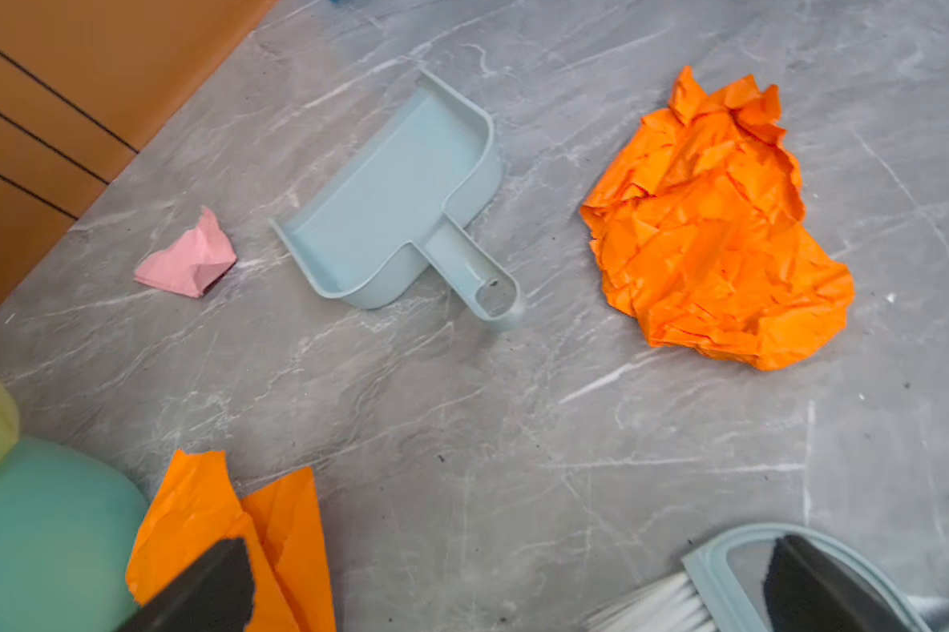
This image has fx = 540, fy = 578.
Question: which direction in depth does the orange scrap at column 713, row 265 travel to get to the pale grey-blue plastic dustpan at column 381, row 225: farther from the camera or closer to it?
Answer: Farther.

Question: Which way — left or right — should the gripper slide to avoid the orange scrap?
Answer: Left.

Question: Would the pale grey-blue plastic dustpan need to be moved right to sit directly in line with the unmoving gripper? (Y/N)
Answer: Y.

